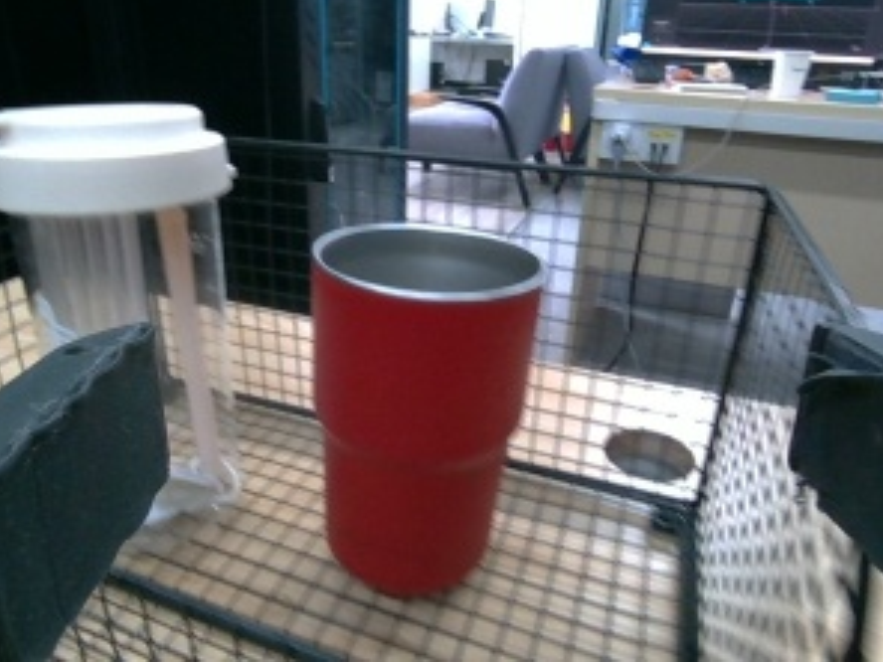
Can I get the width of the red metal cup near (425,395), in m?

Best guess: 0.073 m.

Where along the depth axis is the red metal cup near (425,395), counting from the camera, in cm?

It's about 21.1 cm away.

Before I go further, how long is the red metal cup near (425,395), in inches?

I'd say 5.9 in.

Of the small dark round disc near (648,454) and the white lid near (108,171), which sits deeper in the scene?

It would be the small dark round disc.

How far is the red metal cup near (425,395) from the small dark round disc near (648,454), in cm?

20.5 cm

